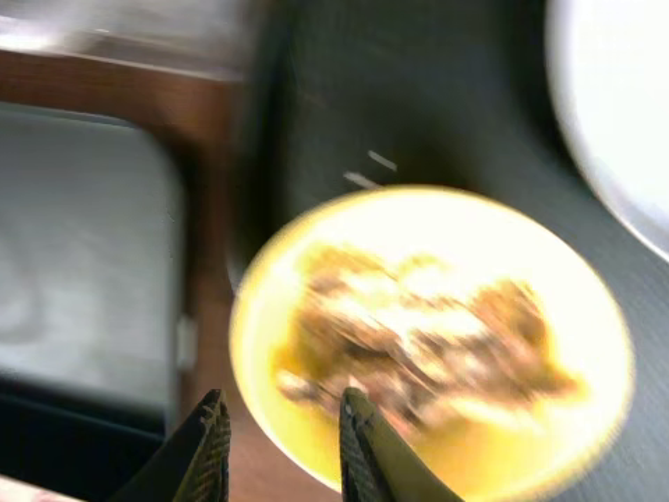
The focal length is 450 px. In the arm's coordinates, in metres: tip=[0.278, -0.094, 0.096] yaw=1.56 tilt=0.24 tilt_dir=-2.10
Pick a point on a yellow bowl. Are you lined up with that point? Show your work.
Yellow bowl: pixel (499, 465)
Spot straight below the gripper: (333, 263)
Gap right in the image: about 0.068 m
Gap up in the image: about -0.065 m
Image right, in the arm's axes = (cos(yaw), sin(yaw)) = (cos(1.56), sin(1.56)) = (0.011, 1.000)
Image up, in the arm's axes = (-sin(yaw), cos(yaw)) = (-1.000, 0.011)
Move = gap right * image right + gap up * image up = 0.068 * (0.011, 1.000) + (-0.065) * (-1.000, 0.011) = (0.066, 0.067) m
New position = tip + move = (0.278, -0.094) + (0.066, 0.067) = (0.344, -0.027) m
Distance to move = sqrt(0.066^2 + 0.067^2) = 0.094 m
Lined up (within 0.02 m)? 0.094 >= 0.02, so no
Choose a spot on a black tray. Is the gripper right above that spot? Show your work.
Black tray: pixel (406, 78)
Spot straight below the gripper: (333, 263)
Gap right in the image: about 0.021 m
Gap up in the image: about 0.068 m
Image right, in the arm's axes = (cos(yaw), sin(yaw)) = (cos(1.56), sin(1.56)) = (0.011, 1.000)
Image up, in the arm's axes = (-sin(yaw), cos(yaw)) = (-1.000, 0.011)
Move = gap right * image right + gap up * image up = 0.021 * (0.011, 1.000) + 0.068 * (-1.000, 0.011) = (-0.068, 0.022) m
New position = tip + move = (0.278, -0.094) + (-0.068, 0.022) = (0.210, -0.072) m
Distance to move = sqrt((-0.068)^2 + 0.022^2) = 0.071 m
Lined up (within 0.02 m)? 0.071 >= 0.02, so no
